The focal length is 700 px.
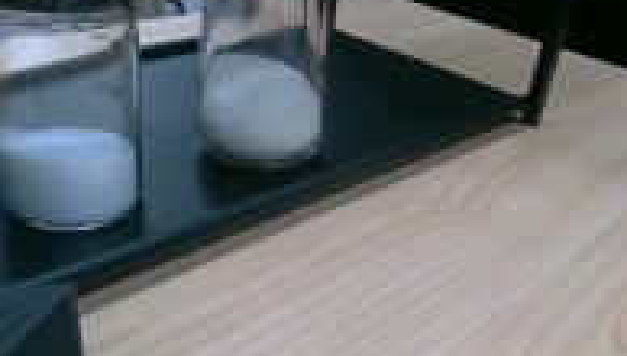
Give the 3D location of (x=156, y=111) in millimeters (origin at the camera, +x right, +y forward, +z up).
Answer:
(-93, 432, 38)

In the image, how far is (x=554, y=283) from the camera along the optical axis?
324 mm

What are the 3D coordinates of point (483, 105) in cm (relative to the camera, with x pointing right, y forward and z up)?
(11.9, 49.7, 5.0)

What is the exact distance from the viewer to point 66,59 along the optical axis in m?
0.28

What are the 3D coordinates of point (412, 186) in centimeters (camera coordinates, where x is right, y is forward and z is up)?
(5.6, 40.0, -0.5)

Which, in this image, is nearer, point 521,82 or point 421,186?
point 421,186

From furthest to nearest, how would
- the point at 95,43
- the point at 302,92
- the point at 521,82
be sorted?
the point at 521,82 → the point at 302,92 → the point at 95,43

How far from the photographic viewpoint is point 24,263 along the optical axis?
292 millimetres

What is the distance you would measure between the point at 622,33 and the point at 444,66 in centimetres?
36.2

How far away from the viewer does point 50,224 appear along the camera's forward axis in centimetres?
31.4

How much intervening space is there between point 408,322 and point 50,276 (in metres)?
0.15

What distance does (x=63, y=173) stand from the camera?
0.30 m

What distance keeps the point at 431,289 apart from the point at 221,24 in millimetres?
165

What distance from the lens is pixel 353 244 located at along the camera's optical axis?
0.34 m

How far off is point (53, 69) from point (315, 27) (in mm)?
133

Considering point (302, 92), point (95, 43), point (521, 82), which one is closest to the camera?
point (95, 43)

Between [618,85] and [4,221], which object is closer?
[4,221]

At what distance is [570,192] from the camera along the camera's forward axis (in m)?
0.41

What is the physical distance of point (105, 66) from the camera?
293 millimetres

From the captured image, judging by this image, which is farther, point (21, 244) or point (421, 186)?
point (421, 186)

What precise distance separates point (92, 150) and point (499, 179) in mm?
234

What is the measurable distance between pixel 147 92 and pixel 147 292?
195 mm

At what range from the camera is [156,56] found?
0.51 meters
